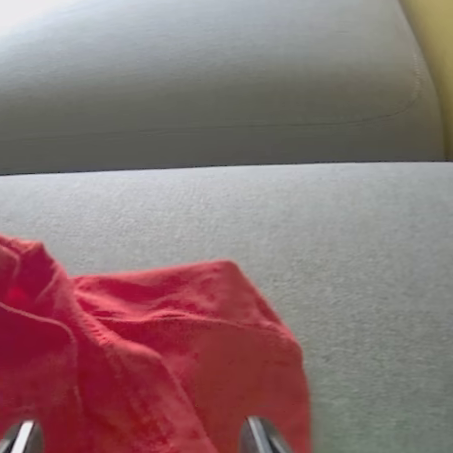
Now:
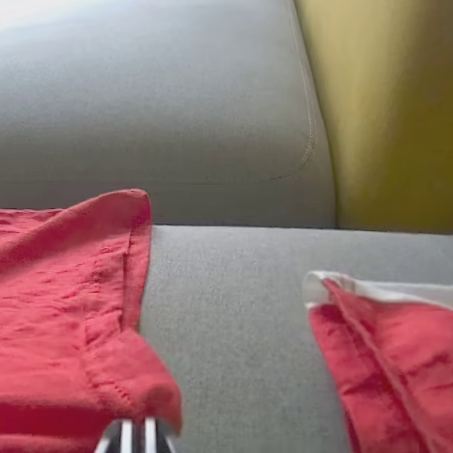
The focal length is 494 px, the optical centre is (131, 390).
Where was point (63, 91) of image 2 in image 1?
[140, 39]
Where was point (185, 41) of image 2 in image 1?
out of view
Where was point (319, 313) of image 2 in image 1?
out of view
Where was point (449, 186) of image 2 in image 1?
out of view
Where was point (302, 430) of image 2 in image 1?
out of view
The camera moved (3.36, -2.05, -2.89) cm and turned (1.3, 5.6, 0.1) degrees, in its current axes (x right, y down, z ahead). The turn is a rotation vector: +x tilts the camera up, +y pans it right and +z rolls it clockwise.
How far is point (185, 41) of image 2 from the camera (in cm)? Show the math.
In image 1: out of view, so can't triangulate
Depth by eye ≈ 60.8 cm
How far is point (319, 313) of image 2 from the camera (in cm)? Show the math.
In image 1: out of view, so can't triangulate
Depth by eye ≈ 20.8 cm
